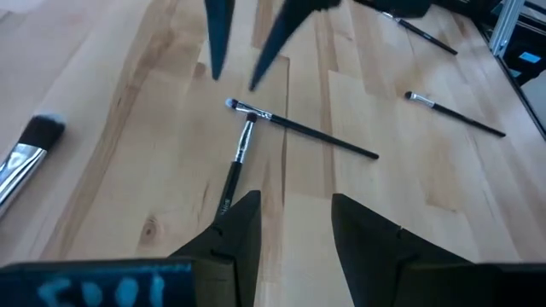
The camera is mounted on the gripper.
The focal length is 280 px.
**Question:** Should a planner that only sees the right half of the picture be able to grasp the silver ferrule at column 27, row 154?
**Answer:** no

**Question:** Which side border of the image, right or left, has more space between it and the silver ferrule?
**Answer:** right

